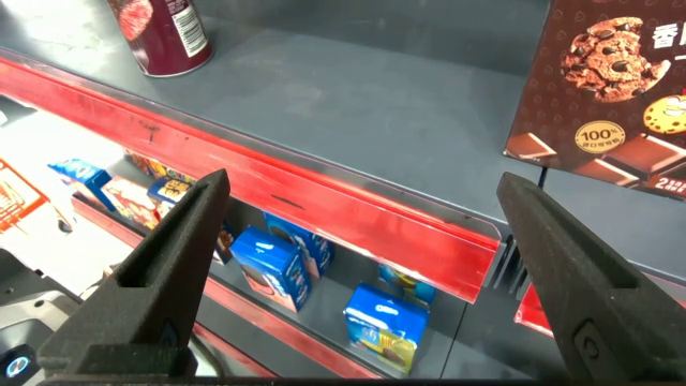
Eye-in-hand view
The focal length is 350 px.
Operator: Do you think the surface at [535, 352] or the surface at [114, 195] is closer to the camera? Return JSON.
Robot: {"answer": "surface at [535, 352]"}
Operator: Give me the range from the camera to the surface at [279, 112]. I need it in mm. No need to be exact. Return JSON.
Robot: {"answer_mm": 257}
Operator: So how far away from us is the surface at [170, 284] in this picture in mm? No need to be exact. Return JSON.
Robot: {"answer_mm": 78}
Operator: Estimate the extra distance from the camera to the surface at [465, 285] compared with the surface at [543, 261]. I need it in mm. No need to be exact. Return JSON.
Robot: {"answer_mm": 100}
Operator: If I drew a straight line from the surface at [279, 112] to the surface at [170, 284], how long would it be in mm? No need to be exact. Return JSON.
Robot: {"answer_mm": 196}
